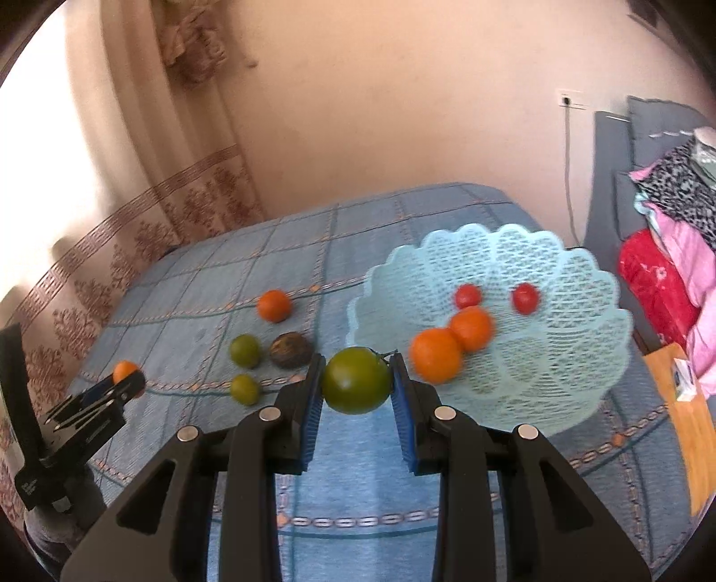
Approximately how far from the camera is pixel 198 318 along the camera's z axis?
348 millimetres

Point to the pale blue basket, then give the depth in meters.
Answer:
(560, 269), 0.203 meters

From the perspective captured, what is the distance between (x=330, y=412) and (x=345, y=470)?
0.170ft

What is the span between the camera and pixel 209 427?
21.5cm

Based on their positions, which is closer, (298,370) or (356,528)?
(356,528)

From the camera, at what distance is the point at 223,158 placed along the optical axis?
98.4 cm

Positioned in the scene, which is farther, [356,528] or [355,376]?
[356,528]

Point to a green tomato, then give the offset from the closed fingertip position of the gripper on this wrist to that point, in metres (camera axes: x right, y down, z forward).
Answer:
(357, 381), offset (0.000, -0.004, -0.028)

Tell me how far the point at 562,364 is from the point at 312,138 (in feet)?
3.759

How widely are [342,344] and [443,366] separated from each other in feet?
0.359

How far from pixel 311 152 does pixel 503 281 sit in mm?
1046

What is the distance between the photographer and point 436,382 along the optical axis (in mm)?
186

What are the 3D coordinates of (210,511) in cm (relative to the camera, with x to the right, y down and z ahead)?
(-4.0, 6.0, 5.1)

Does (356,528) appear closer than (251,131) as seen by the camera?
Yes

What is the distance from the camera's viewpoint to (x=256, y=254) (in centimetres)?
45.1

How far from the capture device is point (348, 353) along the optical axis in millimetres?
111

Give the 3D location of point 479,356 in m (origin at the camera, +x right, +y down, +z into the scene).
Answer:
(0.100, 0.050, 0.202)

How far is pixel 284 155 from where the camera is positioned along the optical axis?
1054 mm

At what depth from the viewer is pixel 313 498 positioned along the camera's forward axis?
0.155 meters
